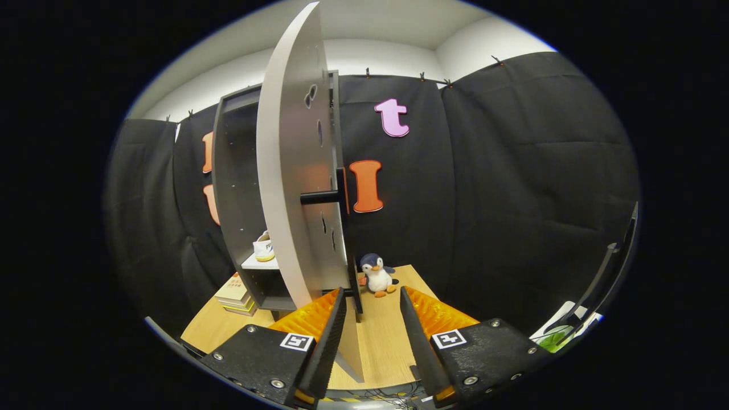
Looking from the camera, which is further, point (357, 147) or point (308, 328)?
point (357, 147)

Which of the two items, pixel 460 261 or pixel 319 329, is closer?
pixel 319 329

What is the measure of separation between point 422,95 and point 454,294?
1480 mm

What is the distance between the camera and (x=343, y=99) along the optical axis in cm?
84.2

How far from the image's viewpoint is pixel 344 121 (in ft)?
2.86

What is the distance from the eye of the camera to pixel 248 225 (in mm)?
540

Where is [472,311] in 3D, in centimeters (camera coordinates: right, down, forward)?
(66.0, 72.3, 88.7)

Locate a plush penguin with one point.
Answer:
(377, 275)

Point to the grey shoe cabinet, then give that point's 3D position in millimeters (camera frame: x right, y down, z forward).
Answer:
(233,188), at (-422, -87, 468)

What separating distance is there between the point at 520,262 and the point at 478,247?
0.29 m

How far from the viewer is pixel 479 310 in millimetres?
834

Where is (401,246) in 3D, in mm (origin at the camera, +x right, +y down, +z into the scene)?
(189, 227, 1047)

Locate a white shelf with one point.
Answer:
[259,263]

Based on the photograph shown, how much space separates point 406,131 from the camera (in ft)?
3.00

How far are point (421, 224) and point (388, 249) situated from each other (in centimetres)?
25.4

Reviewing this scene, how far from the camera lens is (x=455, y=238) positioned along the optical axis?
3.450 feet

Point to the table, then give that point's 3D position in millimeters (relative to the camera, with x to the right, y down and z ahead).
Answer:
(381, 330), at (44, 463, 517)

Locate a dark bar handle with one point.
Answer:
(320,197)

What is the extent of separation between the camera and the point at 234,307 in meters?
0.51

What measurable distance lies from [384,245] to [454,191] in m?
0.54

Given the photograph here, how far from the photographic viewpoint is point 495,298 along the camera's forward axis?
0.74m

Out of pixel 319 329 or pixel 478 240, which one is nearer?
pixel 319 329
